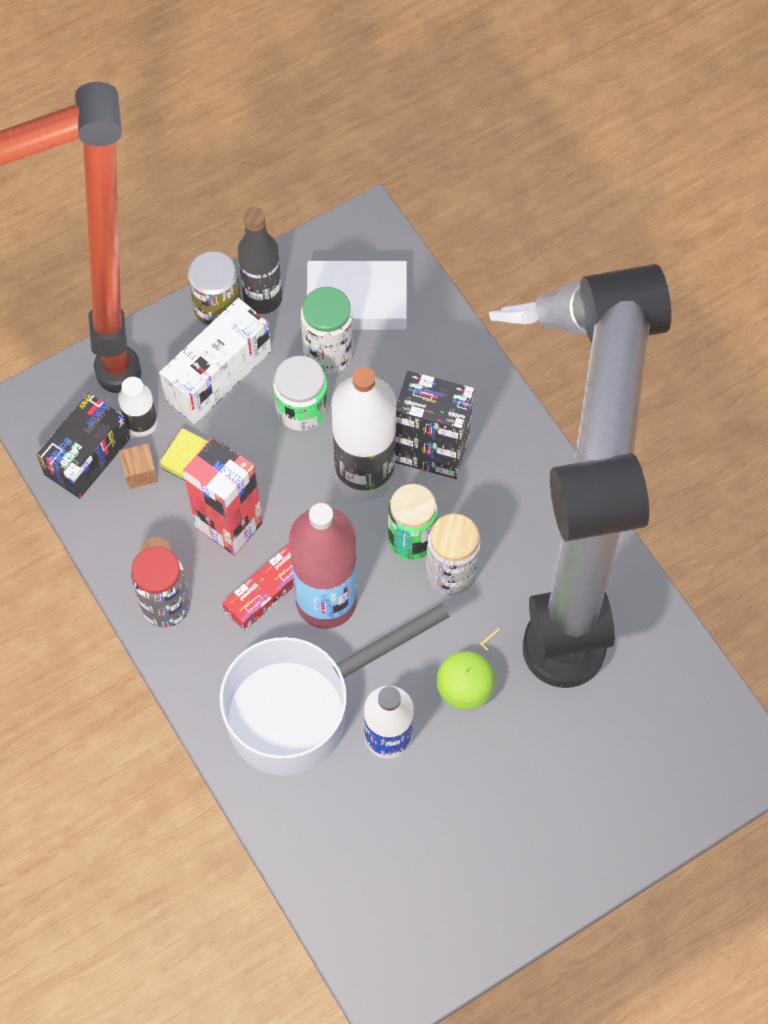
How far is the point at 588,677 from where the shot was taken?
8.639 feet

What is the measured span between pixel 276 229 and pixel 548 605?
1.449 metres

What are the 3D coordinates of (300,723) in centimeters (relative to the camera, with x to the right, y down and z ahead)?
(-11.6, 29.4, 262.6)

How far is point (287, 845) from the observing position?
8.407ft

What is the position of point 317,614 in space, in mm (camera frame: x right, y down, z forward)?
(-93, 143, 2636)

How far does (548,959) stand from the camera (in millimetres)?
3174

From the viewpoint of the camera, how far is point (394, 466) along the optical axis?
2.742 m

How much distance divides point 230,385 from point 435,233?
40.81 inches

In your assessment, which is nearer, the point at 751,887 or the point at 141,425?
the point at 141,425

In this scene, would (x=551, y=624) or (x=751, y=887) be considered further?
(x=751, y=887)

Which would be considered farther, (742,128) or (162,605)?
(742,128)

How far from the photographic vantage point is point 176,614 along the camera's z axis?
264.9cm

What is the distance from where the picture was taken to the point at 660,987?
10.358ft

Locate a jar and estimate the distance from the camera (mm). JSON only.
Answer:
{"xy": [300, 393], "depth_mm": 2718}

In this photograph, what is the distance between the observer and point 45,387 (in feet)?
9.303

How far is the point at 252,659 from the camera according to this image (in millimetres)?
2608

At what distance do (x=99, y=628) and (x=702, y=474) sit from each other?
3.772ft

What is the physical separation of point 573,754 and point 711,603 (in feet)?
2.937
